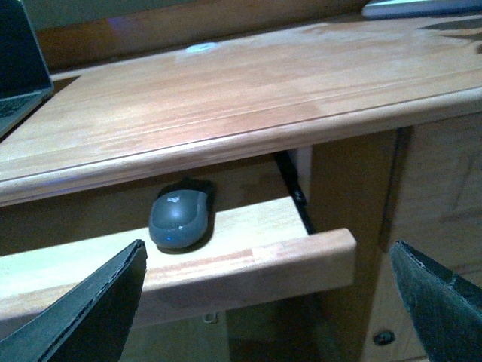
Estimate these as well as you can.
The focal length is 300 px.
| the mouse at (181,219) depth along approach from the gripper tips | 135 millimeters. |
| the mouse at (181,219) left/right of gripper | Left. |
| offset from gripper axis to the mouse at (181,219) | Left: 60 millimeters, down: 87 millimeters. |
